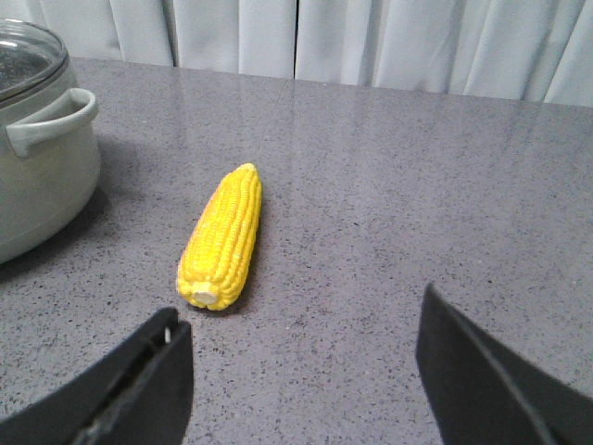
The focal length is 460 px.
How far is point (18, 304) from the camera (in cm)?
34.3
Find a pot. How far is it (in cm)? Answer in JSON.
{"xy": [50, 161], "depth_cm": 35.1}
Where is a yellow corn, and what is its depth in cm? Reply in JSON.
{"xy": [213, 269], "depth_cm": 32.2}
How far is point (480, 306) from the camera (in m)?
0.365
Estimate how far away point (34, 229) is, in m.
0.358
